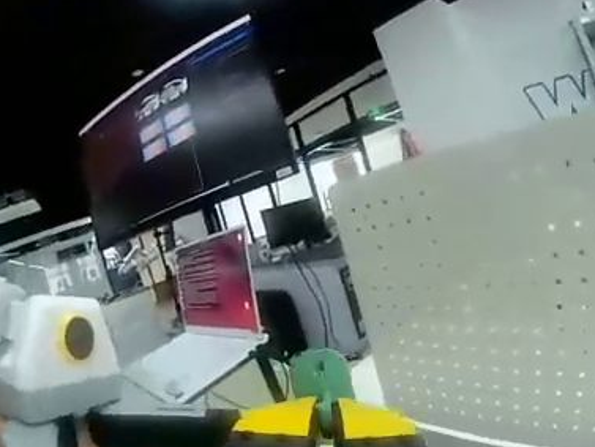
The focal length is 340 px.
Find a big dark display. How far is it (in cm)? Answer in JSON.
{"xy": [175, 130], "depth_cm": 63.0}
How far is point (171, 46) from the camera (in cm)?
222.7
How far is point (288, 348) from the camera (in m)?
2.609
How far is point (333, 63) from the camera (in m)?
3.366
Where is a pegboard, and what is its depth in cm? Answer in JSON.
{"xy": [584, 281], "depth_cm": 22.7}
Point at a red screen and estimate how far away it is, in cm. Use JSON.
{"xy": [213, 281], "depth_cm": 77.5}
